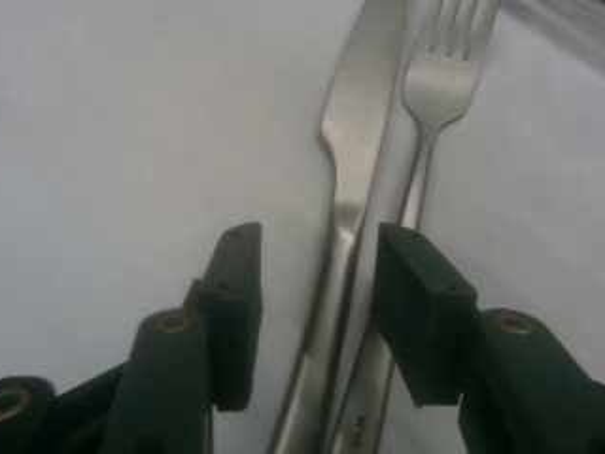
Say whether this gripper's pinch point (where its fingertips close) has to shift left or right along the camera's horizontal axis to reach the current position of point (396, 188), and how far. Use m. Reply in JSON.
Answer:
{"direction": "right", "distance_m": 0.027}

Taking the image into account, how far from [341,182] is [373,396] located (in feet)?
0.212

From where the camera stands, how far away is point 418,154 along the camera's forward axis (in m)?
0.137

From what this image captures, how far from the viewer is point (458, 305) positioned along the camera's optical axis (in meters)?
0.071

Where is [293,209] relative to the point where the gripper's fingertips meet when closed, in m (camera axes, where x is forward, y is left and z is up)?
(0.020, 0.006, 0.012)

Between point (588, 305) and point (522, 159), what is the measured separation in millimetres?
49

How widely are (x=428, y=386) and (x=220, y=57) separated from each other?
12.9 centimetres

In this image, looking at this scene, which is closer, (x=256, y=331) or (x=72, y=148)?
(x=256, y=331)

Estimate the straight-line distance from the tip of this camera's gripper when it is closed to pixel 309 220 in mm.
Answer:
21

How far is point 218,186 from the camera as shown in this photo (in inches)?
5.32

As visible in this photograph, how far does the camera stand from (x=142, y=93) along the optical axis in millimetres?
145

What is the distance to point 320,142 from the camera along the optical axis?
0.140 meters

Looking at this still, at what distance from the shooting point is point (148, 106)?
5.66 inches

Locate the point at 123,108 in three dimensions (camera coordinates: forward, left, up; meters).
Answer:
(0.143, 0.064, 0.042)

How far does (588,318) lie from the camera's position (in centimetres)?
12.4

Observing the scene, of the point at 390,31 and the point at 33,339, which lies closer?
the point at 33,339

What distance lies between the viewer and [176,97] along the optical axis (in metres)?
0.145

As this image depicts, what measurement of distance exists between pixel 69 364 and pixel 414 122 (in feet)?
0.441

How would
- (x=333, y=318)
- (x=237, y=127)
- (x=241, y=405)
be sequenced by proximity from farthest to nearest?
(x=237, y=127) → (x=333, y=318) → (x=241, y=405)

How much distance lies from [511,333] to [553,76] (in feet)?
0.395

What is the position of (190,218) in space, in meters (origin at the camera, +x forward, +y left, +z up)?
(0.132, 0.037, 0.003)

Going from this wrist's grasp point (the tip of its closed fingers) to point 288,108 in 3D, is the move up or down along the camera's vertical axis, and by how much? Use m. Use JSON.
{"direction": "up", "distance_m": 0.048}

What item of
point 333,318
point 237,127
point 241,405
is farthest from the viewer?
point 237,127

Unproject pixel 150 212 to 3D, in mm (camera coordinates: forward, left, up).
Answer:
(132, 50, 5)

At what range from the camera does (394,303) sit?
87 millimetres

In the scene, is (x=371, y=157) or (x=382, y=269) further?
(x=371, y=157)

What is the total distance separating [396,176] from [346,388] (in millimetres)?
68
